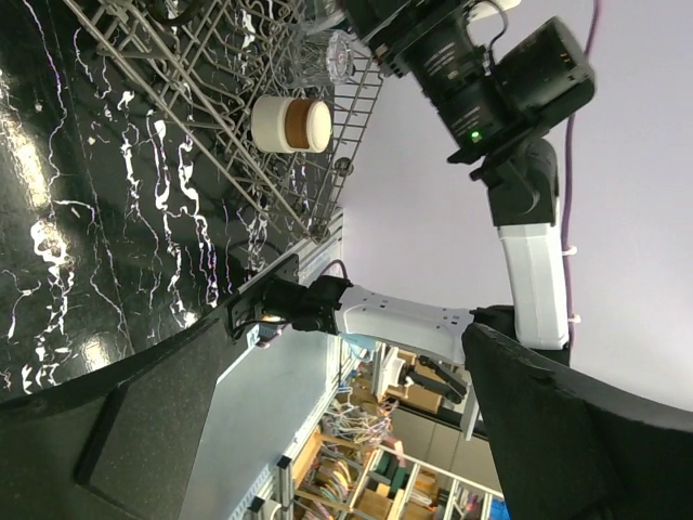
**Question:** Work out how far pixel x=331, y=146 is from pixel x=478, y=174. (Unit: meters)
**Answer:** 0.488 meters.

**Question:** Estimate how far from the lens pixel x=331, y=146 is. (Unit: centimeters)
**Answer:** 82.8 centimeters.

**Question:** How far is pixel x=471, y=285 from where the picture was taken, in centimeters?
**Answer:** 90.5 centimeters.

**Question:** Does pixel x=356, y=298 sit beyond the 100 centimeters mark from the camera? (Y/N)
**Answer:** N.

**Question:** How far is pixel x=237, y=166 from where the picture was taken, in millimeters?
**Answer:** 567 millimeters.

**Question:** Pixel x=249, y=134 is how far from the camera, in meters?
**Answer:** 0.570 meters.

